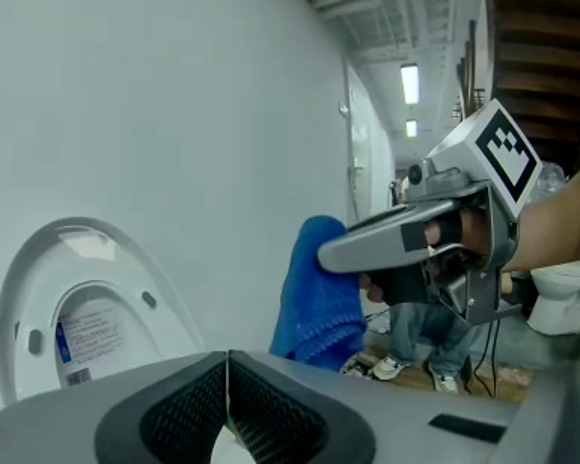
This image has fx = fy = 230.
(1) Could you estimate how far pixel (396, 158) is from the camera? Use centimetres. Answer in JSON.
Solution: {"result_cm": 486.5}
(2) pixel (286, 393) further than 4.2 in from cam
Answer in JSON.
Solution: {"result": false}
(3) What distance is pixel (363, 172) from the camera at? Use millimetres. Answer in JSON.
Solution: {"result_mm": 2658}
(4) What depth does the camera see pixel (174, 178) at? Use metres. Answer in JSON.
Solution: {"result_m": 0.578}
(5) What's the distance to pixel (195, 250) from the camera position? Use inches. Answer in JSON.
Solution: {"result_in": 26.1}
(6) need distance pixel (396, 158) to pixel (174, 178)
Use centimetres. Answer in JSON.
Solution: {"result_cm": 523.8}
